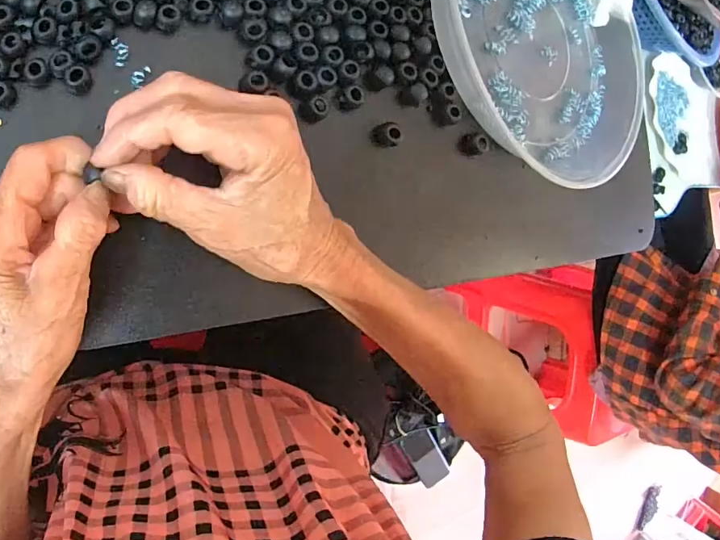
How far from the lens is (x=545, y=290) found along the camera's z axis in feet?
3.345

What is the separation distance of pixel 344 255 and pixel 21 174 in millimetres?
155

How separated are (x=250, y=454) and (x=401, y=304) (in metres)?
0.145

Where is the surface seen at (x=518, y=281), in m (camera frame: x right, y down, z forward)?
(0.355, 0.022, 1.069)

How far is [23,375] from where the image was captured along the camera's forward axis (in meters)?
0.174

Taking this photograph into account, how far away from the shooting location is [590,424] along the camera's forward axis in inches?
34.55

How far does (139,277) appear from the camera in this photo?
0.825 ft

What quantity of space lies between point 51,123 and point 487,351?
28.7 centimetres

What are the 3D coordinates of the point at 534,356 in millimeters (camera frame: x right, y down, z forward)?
(552, 255, 1473)

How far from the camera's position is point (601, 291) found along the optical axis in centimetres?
81.3

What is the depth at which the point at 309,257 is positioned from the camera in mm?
233

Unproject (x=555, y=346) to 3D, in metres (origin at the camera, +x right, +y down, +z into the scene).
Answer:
(0.624, 0.224, 1.469)

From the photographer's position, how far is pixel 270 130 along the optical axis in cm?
19.4

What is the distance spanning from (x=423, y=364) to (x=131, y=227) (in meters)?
0.187

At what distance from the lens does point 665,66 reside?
59.5 cm

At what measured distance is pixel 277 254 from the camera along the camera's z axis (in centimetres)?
21.9

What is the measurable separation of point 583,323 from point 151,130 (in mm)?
942

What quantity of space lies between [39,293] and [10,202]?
0.134 ft
